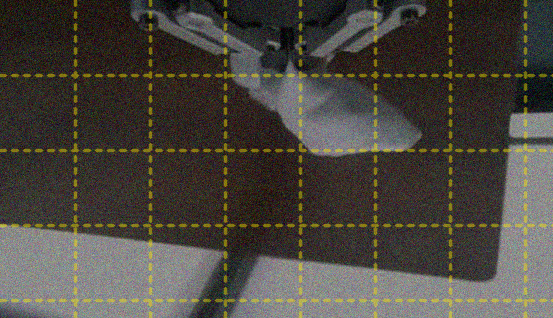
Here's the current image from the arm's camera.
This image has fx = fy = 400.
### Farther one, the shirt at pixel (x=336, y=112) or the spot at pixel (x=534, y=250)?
The spot at pixel (x=534, y=250) is the more distant one.

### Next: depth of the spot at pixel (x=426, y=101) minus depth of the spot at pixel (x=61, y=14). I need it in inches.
-4.1 inches.

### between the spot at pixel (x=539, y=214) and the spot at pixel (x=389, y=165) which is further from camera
The spot at pixel (x=539, y=214), I'd say.

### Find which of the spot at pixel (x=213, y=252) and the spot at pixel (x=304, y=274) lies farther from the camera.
The spot at pixel (x=213, y=252) is deeper.

